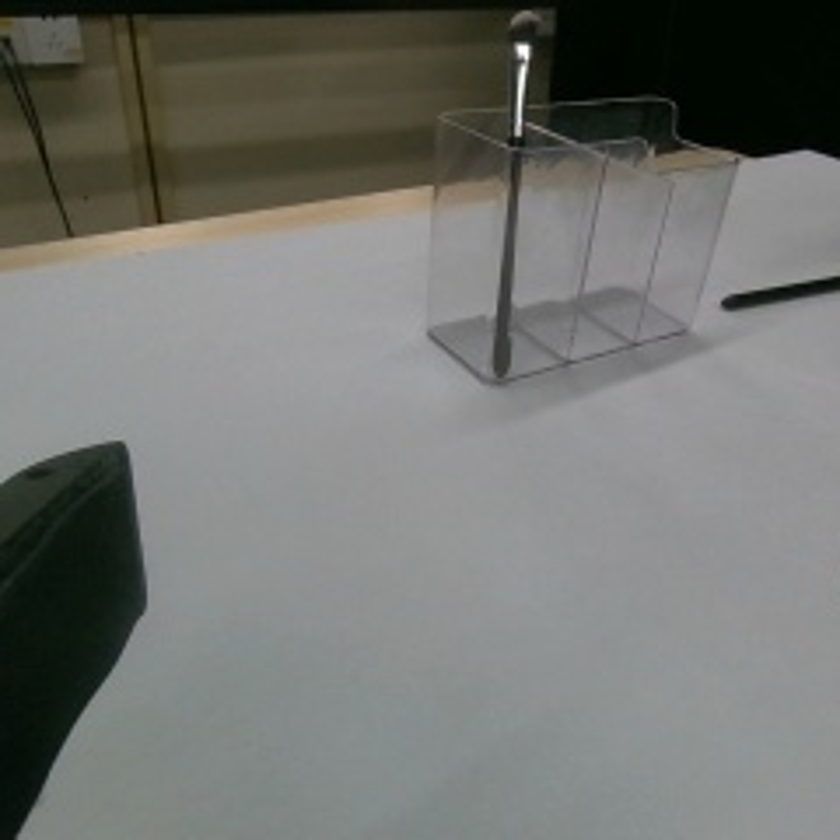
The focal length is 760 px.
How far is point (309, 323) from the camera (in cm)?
36.8
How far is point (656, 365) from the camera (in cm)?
35.2
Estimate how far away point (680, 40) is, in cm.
138.0
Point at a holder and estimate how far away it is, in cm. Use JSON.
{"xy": [624, 187], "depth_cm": 30.4}
